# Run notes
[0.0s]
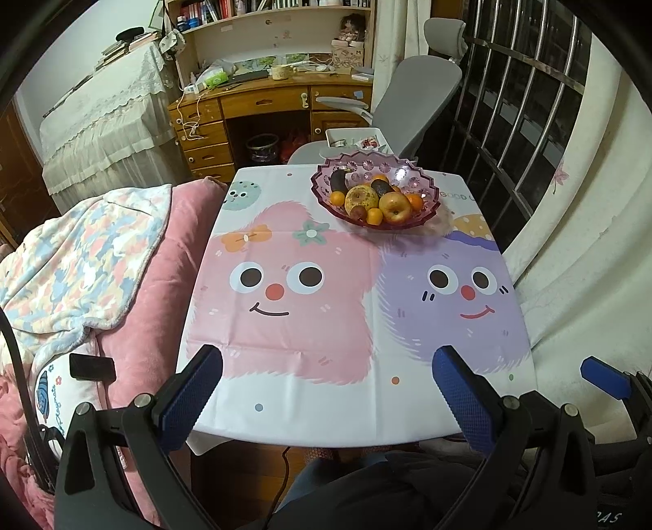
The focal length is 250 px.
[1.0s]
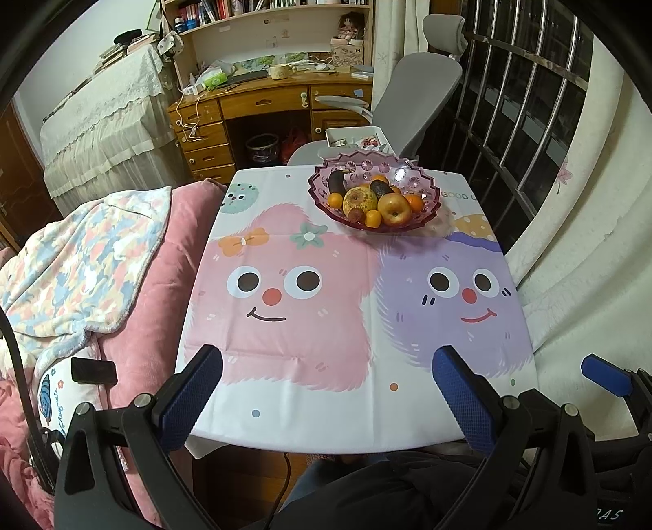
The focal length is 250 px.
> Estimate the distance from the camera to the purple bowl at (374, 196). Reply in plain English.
Somewhere near 44.9cm.
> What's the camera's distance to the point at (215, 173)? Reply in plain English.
That's 141.9cm.
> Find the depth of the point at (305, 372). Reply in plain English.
35.9cm or so.
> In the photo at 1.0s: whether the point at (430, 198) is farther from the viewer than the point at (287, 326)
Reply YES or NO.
YES
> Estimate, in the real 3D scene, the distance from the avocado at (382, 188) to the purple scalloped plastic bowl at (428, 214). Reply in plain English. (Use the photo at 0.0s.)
That's roughly 11.2cm.
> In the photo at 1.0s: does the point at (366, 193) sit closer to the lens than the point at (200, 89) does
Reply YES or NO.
YES
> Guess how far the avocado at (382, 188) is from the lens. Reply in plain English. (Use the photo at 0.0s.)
Its depth is about 48.8cm.
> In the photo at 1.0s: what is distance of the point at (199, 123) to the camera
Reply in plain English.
That's 109.4cm.
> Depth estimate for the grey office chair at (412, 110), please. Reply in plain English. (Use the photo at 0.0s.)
The depth is 66.2cm.
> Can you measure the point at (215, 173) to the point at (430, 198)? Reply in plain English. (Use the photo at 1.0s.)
~141.4cm
